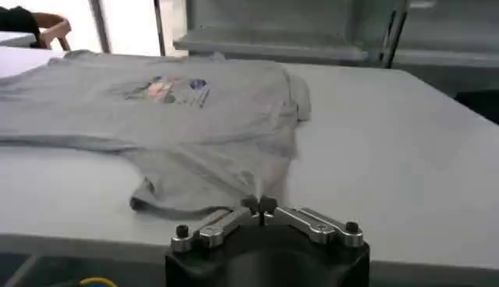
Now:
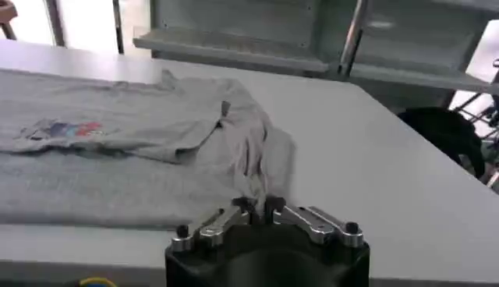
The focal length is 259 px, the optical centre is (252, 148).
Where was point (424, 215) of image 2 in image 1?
out of view
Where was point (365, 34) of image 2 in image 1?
[408, 17]
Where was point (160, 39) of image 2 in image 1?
[196, 39]
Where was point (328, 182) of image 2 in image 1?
[388, 172]
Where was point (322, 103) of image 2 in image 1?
[369, 92]
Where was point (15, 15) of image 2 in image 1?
[70, 29]
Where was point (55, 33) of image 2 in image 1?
[102, 43]
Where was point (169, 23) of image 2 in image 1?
[205, 23]
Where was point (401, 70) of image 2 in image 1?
[450, 53]
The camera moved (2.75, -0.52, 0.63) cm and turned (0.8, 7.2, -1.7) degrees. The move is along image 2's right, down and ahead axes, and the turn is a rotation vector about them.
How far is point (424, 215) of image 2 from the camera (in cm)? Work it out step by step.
Same point in image 1: out of view, so can't triangulate
Estimated depth ≈ 28.0 cm
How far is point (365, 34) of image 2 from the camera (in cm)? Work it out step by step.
Same point in image 1: (408, 17)
Lens distortion: small
Corrected for the turn = (408, 17) rotated by (-0.8, -7.2, 1.7) degrees = (369, 34)
Parallax in x = 369 − 365 = 4 px, too small to triangulate
Estimated depth ≈ 152.1 cm
